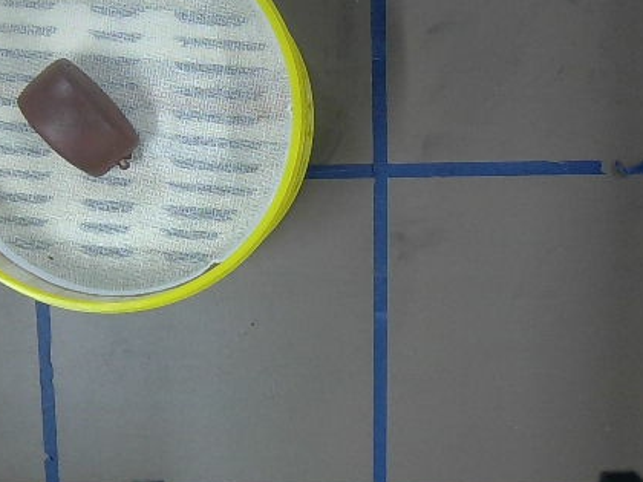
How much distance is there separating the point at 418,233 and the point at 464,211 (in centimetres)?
3.6

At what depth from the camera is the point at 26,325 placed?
519mm

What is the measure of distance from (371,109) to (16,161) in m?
0.230

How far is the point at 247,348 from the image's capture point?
517 mm

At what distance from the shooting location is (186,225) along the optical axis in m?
0.416

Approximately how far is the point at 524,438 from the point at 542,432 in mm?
14

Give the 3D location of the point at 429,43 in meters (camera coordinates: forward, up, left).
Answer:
(0.482, 0.136, -0.074)

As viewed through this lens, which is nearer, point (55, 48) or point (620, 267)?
point (55, 48)

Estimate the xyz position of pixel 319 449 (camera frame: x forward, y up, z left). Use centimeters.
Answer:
(52.6, -15.4, 0.2)

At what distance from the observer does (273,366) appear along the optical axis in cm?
51.8

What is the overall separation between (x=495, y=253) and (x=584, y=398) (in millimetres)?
127

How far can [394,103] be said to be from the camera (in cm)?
48.8

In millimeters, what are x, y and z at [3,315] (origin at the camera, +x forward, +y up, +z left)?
(518, -55, 231)

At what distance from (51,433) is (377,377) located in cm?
24.6

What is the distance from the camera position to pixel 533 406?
1.695 feet

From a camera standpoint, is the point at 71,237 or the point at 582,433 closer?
the point at 71,237

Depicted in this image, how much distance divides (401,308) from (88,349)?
23.1cm

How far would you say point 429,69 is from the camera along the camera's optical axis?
0.484 meters

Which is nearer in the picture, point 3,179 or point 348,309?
point 3,179

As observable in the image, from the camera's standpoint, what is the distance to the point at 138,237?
0.418 meters

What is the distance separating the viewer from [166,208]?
415 millimetres
